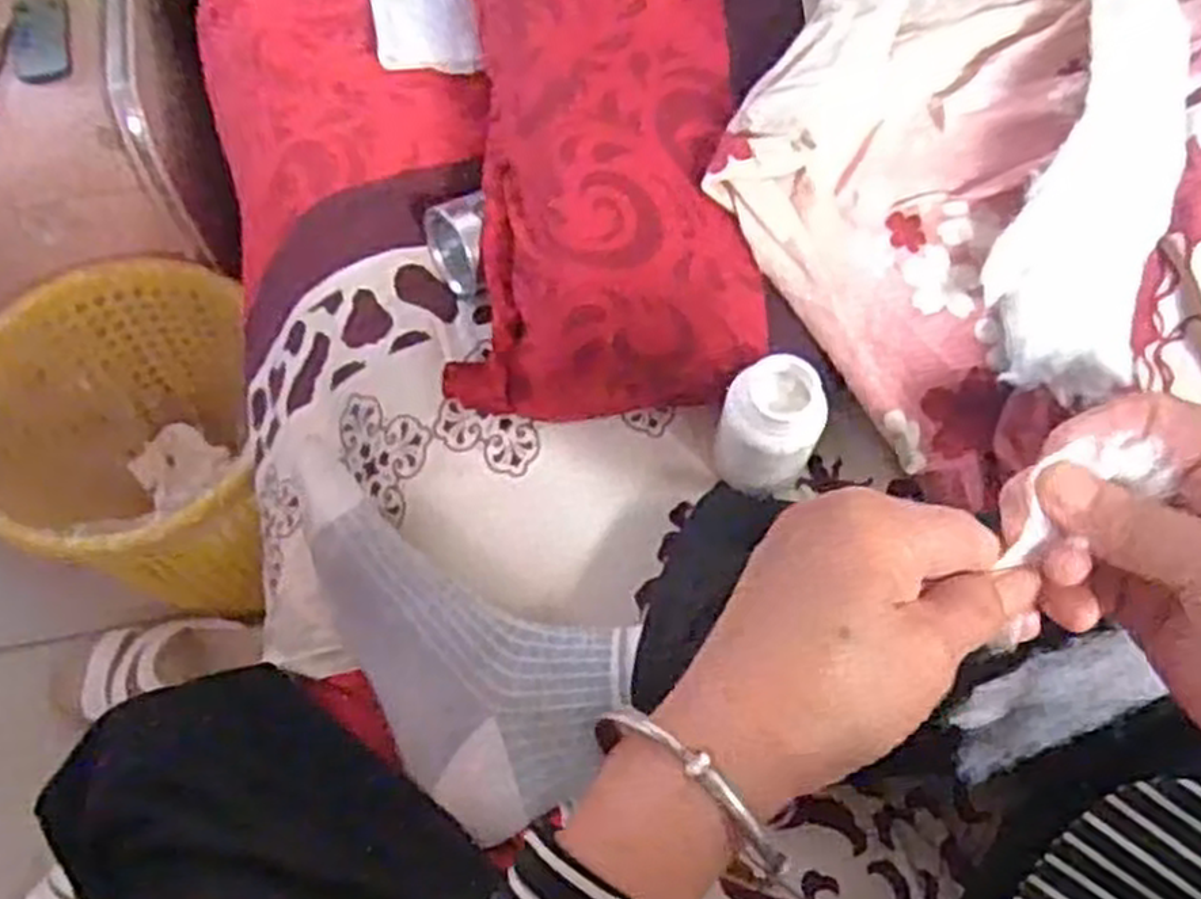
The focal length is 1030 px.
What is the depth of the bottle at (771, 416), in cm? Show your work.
Edges: (776, 353), (776, 496)
Physical span ≈ 7.7 cm
Span in the image = 496 - 353 = 143 px
Depth = focal length × physical span / span in the image = 1030 × 7.7 / 143 = 55.5 cm
